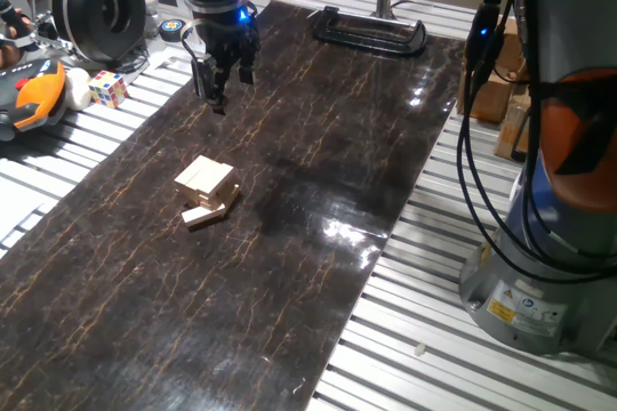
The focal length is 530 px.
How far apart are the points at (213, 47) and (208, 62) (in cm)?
2.6
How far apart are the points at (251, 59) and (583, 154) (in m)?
0.52
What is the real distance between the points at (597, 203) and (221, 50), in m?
0.51
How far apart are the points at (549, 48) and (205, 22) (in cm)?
43.5
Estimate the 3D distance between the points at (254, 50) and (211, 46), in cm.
11.6
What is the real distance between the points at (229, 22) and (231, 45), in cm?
5.7
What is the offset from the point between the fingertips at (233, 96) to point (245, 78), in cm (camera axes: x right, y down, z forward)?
1.6, -3.4, 2.2
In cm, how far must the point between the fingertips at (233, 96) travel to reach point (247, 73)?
4.6
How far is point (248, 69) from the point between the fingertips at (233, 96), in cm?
5.0
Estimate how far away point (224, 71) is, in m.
0.76
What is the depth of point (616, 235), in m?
0.53
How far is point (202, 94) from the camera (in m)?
0.76
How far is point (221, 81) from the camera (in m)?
0.77
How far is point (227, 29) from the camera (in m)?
0.71
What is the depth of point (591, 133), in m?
0.47
